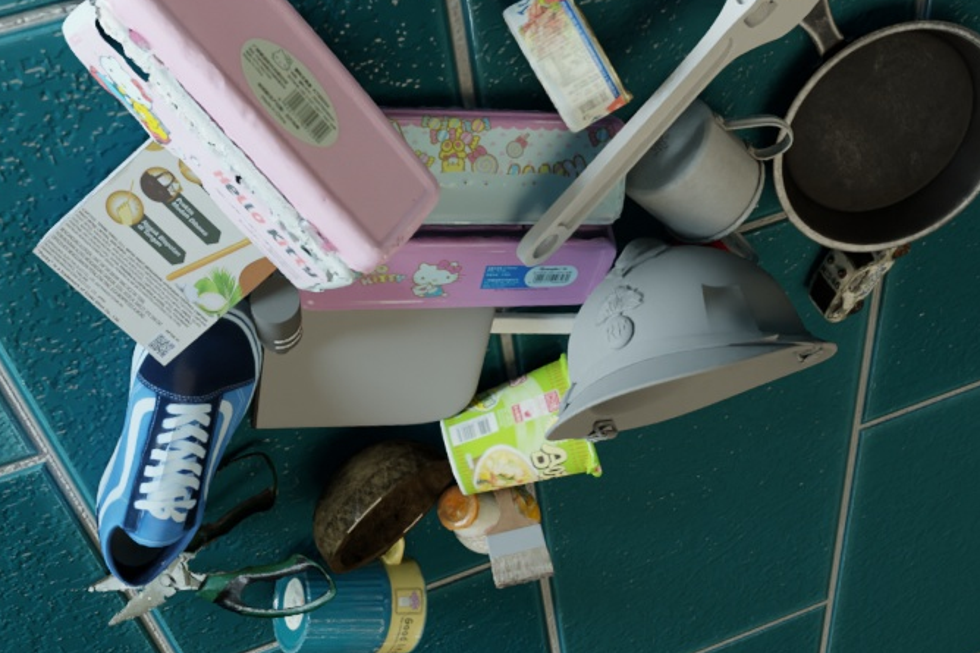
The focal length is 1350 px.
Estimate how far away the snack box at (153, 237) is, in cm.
79.1
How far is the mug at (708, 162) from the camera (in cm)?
91.3
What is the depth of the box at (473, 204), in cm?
86.9
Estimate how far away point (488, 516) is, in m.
1.08
